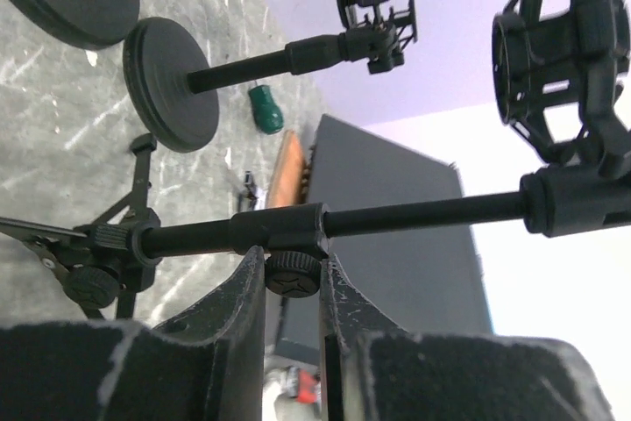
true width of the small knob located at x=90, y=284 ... 2.4 centimeters.
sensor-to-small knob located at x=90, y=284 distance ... 17.1 centimeters.
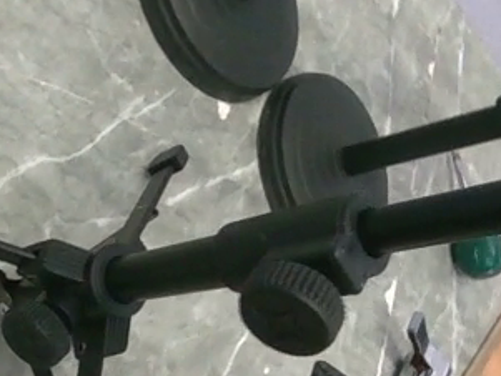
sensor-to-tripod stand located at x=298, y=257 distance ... 15.1 centimeters.
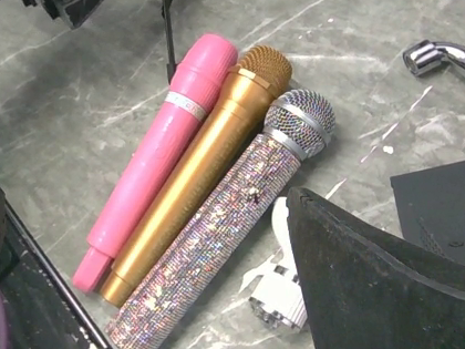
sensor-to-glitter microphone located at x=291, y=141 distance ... 34.5 centimeters.
